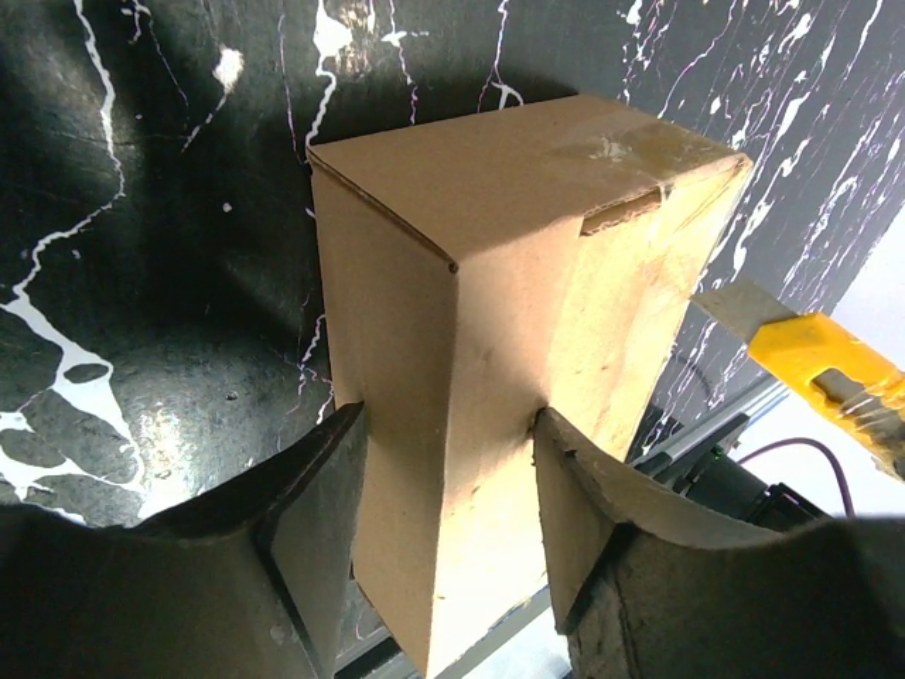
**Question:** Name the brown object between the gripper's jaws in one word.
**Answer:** Box

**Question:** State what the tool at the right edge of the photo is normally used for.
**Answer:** Cutting things open

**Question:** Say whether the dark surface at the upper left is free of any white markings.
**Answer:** No, it has white streaks

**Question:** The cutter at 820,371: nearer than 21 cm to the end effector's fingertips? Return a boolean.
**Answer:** true

